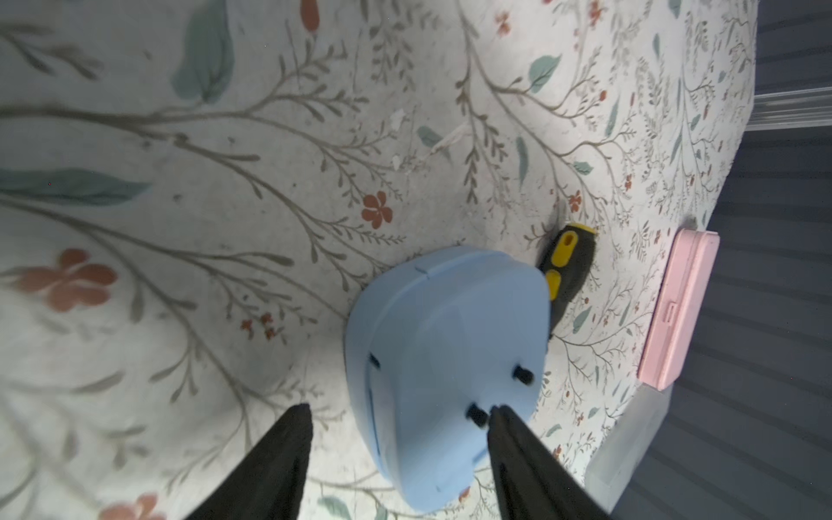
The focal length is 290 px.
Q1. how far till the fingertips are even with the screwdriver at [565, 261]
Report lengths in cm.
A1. The forward distance from the fingertips along the approach axis to the screwdriver at [565, 261] is 10.3 cm.

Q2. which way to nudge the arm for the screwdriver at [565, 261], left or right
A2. From the hand's current position, the screwdriver at [565, 261] is to the right.

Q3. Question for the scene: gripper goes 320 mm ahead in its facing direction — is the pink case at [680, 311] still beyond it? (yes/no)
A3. No

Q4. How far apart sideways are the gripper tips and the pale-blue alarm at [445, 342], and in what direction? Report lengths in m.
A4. The lateral offset of the pale-blue alarm at [445, 342] from the gripper fingertips is 0.014 m right.

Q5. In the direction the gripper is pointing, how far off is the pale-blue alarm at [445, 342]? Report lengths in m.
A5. For the fingertips to be even with the pale-blue alarm at [445, 342], the arm must advance 0.015 m.

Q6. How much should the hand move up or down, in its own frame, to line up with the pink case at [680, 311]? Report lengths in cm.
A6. In the gripper frame, the vertical correction needed to align with the pink case at [680, 311] is 13.3 cm down.

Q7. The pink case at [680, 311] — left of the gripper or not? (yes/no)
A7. No

